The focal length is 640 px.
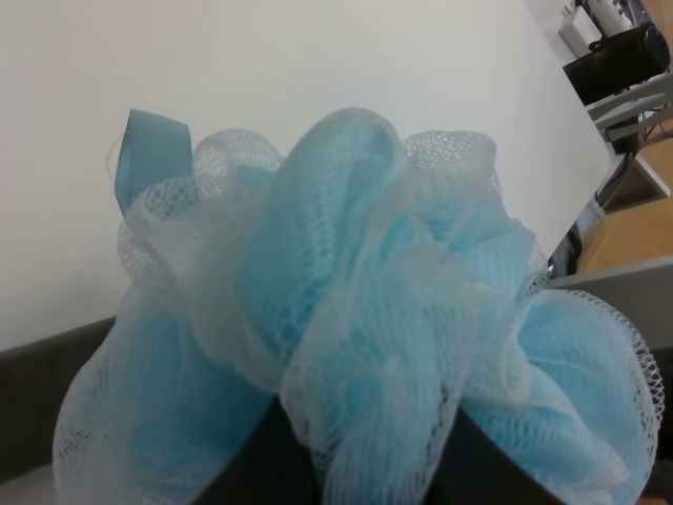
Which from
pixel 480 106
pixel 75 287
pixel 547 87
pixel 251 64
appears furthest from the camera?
pixel 547 87

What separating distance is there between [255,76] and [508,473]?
1.266ft

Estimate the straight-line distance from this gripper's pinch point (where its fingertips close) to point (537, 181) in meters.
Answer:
0.520

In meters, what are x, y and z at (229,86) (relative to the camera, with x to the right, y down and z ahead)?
(-0.071, -0.107, 0.414)

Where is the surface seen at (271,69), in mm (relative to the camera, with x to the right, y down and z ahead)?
(-46, -125, 437)

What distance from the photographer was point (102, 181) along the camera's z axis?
0.349 metres

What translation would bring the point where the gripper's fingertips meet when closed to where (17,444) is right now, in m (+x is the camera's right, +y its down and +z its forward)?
(-0.145, 0.056, 0.164)

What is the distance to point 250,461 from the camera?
8.3 centimetres

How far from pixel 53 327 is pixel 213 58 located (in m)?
0.196

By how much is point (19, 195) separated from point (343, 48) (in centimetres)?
26.1

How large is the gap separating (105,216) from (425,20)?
13.22 inches

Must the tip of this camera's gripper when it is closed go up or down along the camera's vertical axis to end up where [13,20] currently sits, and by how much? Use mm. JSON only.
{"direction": "up", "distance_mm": 150}

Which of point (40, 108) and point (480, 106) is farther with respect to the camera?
point (480, 106)

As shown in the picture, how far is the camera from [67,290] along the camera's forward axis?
0.325 metres

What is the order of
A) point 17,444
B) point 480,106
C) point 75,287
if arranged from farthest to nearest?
point 480,106
point 75,287
point 17,444

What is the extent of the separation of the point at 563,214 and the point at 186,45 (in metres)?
0.382

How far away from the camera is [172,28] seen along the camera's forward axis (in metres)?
0.397

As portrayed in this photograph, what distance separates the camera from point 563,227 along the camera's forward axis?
604mm

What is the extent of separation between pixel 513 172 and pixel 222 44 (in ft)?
0.949

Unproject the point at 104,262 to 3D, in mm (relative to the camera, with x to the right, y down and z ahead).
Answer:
(-124, 5, 340)

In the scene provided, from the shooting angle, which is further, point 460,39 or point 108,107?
point 460,39

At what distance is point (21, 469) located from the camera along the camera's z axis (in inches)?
11.17

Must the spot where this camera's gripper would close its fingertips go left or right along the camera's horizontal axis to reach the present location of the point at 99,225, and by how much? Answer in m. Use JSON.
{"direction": "left", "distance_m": 0.131}

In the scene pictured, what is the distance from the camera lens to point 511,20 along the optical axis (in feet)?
2.077

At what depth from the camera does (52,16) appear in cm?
35.2

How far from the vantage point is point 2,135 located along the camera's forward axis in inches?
12.75

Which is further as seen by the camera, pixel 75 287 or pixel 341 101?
pixel 341 101
